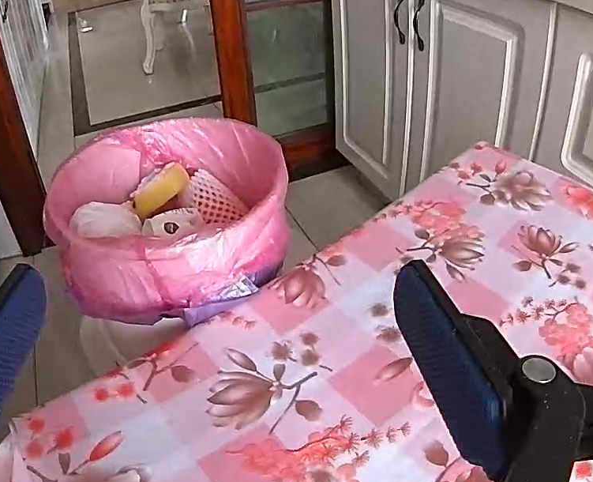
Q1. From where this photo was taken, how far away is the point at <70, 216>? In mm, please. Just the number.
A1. 443

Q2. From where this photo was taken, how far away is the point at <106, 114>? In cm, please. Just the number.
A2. 209.2

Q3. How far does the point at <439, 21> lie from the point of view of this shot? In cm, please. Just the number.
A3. 87.8

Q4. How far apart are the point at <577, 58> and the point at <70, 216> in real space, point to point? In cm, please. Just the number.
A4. 72.1

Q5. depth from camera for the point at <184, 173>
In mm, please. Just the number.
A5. 533

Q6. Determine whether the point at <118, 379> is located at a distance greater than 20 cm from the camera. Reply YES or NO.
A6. YES.

